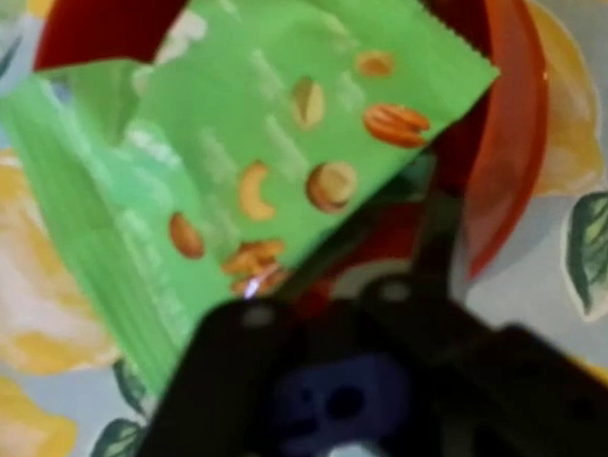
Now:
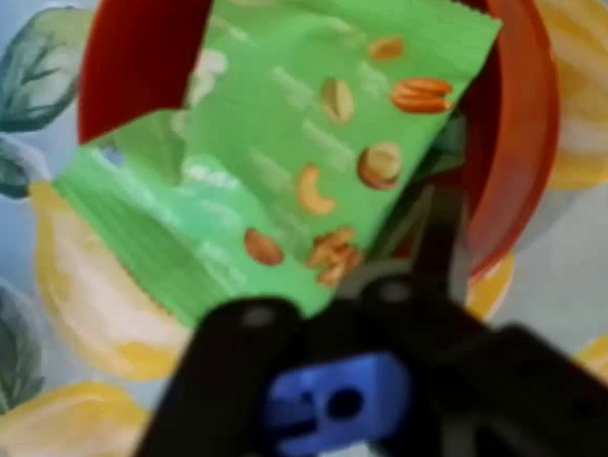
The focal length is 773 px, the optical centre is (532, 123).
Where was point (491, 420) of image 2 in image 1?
on the gripper
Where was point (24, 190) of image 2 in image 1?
out of view
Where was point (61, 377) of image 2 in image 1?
out of view
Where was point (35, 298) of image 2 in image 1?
out of view
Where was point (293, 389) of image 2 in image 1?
on the gripper
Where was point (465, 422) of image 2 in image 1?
on the gripper
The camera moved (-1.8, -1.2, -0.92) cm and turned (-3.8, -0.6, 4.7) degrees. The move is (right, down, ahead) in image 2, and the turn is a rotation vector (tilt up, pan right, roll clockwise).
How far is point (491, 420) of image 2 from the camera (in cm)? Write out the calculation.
In image 1: it moves with the camera, so can't triangulate
Depth ≈ 8.7 cm
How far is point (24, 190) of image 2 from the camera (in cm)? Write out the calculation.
In image 1: out of view, so can't triangulate
Depth ≈ 29.4 cm
